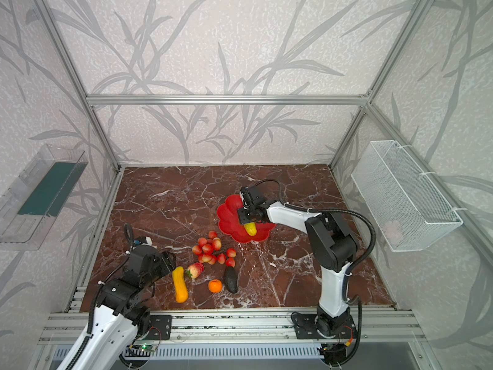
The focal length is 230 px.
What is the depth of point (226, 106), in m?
1.02
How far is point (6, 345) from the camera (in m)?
0.62
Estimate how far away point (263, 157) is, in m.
1.25
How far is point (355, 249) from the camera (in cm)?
54.8
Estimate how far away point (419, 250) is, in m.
0.72
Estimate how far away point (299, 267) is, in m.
0.89
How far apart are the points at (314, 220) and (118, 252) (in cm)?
76.5
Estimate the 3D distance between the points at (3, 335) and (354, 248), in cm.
94.6
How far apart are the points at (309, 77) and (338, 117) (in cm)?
27.1
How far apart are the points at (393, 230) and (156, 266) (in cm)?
77.4
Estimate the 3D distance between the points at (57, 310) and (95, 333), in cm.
47.9
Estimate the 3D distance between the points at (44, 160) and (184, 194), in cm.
56.9
